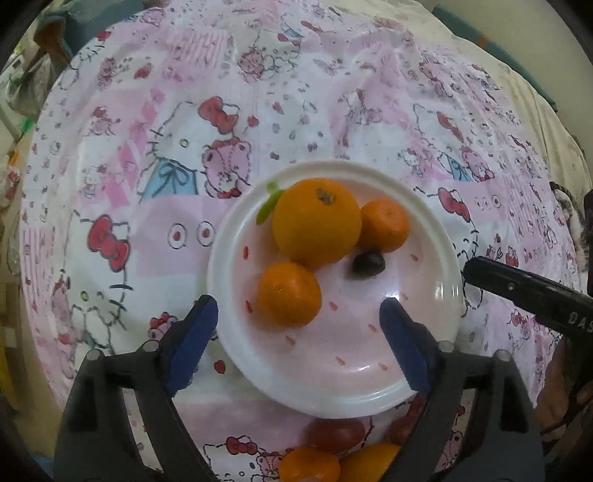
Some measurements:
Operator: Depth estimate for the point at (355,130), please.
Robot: ~22.0 centimeters.
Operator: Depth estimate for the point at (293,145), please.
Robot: ~19.4 centimeters.
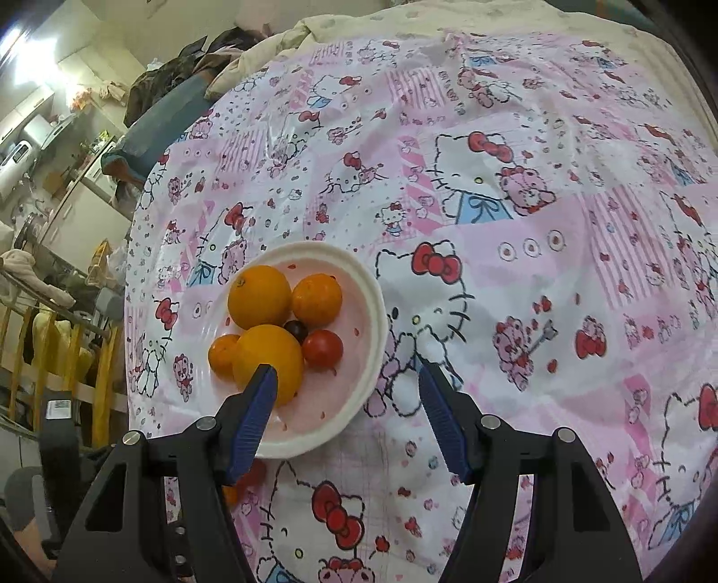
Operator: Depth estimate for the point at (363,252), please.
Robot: ~24.4 centimeters.
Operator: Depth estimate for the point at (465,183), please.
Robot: ~22.9 centimeters.
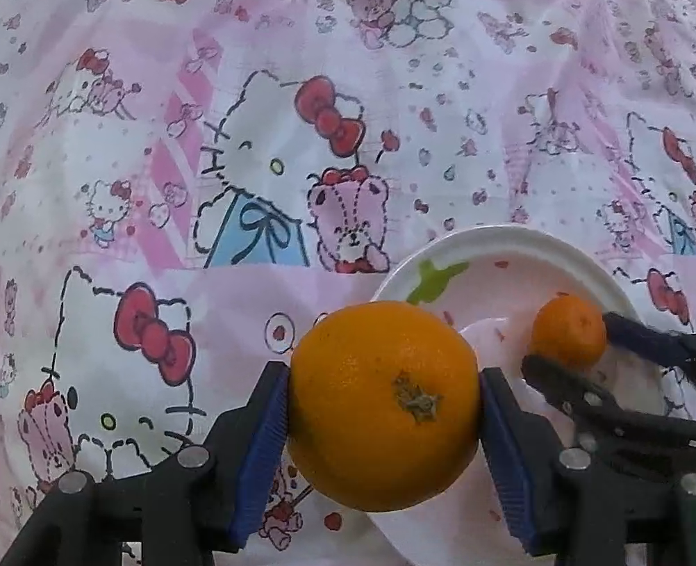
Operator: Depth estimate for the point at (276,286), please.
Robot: ~20.1 centimeters.
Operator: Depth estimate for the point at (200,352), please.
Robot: ~18.5 centimeters.
